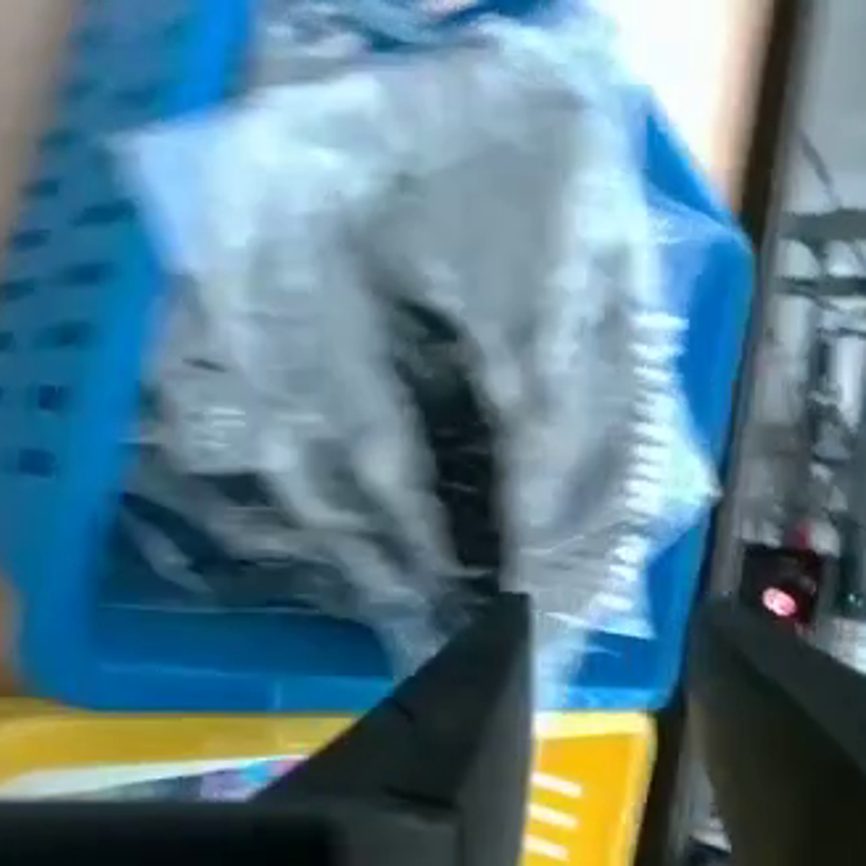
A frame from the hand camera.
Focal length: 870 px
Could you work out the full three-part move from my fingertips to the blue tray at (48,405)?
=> left by 6.1 centimeters, up by 3.1 centimeters, back by 0.6 centimeters
